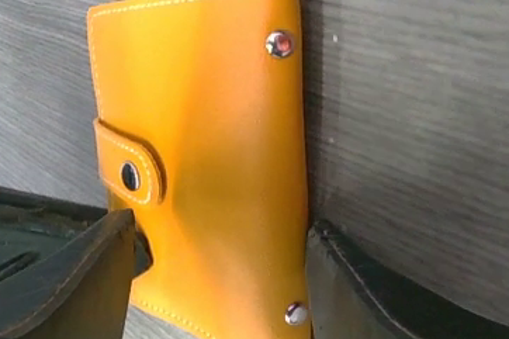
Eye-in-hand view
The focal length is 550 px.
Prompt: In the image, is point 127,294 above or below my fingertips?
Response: below

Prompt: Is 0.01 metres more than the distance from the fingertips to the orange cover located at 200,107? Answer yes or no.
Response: no

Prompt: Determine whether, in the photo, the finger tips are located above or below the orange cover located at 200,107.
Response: below

